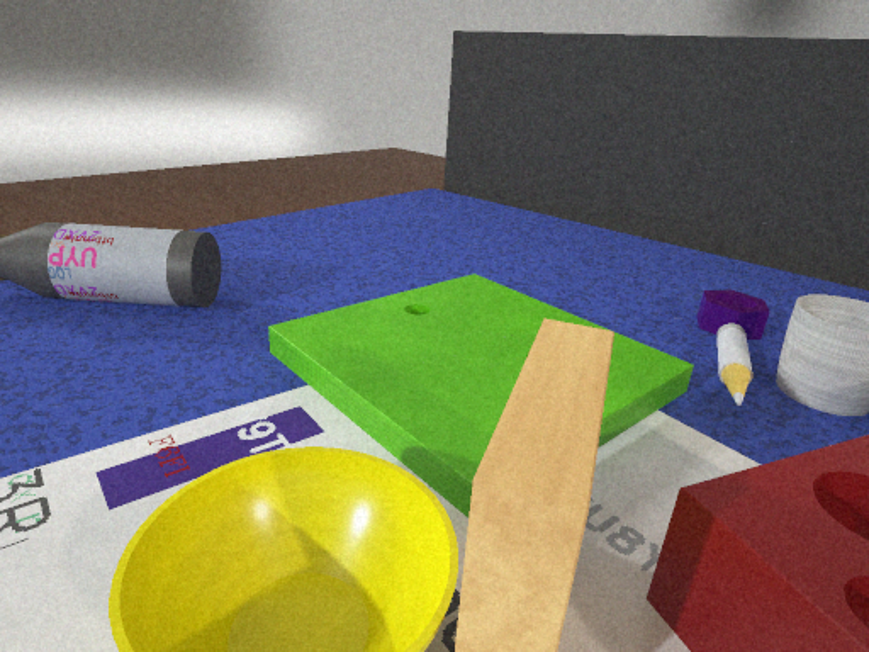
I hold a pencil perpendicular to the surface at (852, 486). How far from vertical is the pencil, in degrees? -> 90 deg
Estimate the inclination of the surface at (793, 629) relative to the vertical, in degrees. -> 0 deg
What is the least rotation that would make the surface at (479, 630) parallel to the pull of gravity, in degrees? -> 0 deg
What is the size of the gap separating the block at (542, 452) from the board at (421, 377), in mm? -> 5 mm
